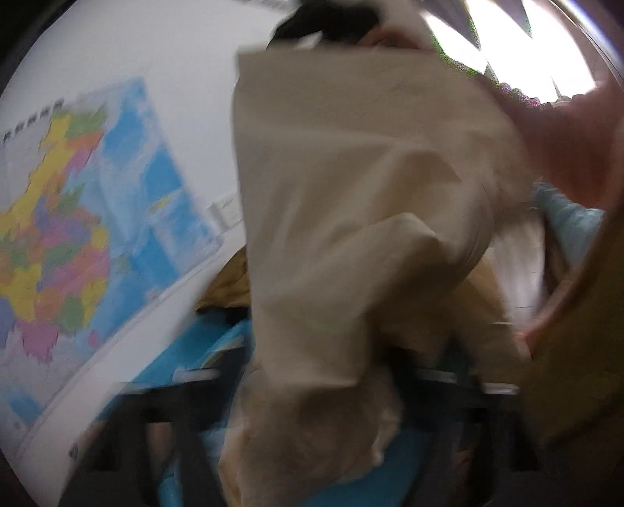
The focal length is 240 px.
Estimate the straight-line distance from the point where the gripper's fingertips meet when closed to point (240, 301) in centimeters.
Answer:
32.9

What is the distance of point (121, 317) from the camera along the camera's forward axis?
1.210 ft

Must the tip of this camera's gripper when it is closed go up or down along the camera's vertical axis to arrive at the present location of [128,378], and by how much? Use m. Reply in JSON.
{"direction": "down", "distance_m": 0.193}

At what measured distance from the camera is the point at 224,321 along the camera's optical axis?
467mm

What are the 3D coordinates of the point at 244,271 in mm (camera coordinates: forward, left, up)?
(488, 137, -9)

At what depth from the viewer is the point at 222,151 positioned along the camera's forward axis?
0.59 metres

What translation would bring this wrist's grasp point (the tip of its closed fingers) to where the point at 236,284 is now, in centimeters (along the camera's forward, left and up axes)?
(34.0, 15.0, 0.1)

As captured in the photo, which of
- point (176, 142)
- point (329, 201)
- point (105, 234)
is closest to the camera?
point (329, 201)

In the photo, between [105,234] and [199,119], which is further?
[199,119]

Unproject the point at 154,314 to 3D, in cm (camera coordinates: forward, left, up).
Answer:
(42.3, 32.8, -9.8)

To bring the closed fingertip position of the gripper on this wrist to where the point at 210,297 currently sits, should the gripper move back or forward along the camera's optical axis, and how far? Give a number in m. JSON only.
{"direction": "forward", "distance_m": 0.327}

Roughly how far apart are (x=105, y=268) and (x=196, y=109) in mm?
488

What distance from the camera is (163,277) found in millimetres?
453

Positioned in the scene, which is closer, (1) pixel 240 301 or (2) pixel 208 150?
(1) pixel 240 301

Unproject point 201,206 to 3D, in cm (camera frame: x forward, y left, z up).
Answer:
(54.1, 27.0, 15.0)

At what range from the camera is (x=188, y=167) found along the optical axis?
51.5 cm

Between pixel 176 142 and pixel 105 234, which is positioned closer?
pixel 105 234

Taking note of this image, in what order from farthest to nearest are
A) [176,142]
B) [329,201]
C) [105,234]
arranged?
[176,142] → [105,234] → [329,201]

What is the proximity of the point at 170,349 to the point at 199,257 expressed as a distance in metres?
0.22

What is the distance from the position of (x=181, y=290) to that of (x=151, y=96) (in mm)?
522

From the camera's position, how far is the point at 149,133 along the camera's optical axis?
0.42m

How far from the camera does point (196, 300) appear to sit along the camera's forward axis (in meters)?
0.49

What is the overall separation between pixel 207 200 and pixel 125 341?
0.39 meters

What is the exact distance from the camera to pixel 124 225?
15.58 inches

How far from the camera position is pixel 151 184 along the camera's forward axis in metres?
0.44

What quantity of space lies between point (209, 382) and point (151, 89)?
28.69 inches

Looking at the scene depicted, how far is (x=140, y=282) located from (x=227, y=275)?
19.7 cm
